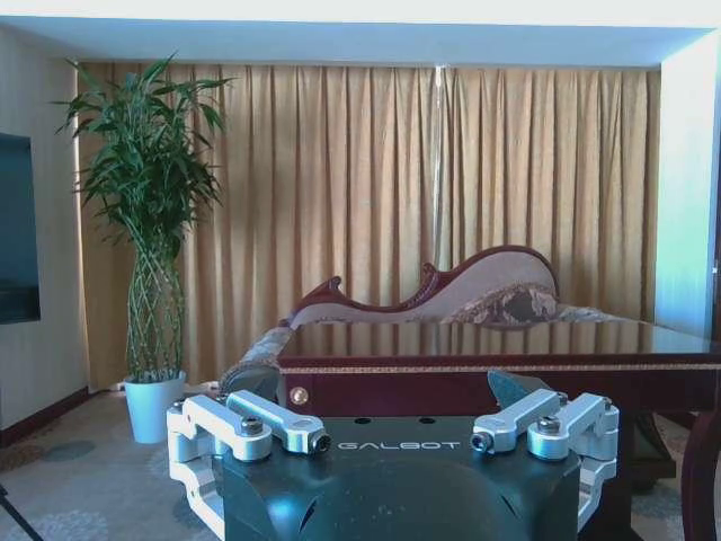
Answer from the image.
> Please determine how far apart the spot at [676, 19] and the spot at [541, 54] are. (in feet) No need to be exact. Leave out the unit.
2
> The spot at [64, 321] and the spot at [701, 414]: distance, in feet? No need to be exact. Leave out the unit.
11
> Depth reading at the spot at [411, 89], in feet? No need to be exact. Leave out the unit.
10
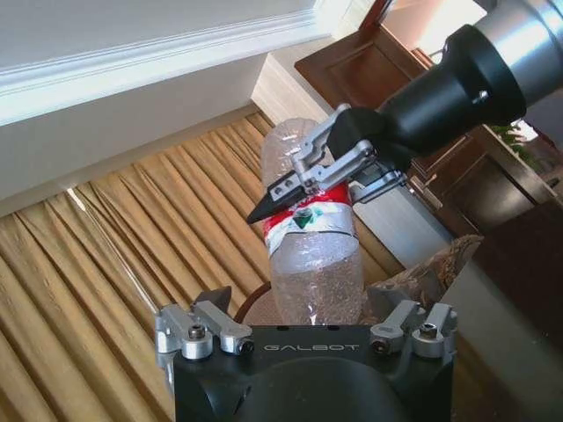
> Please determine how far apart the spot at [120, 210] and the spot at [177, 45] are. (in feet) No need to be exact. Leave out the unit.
4
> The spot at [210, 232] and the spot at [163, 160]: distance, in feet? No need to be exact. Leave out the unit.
2
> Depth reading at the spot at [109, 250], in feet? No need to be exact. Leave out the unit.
7
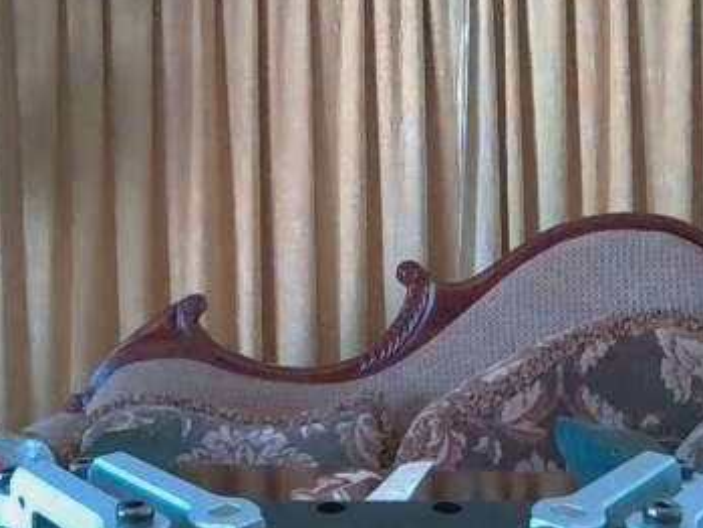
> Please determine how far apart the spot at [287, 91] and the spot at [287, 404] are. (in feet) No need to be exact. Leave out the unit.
4
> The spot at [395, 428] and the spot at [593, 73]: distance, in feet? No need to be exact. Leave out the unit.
4
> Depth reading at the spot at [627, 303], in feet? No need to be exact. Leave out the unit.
6
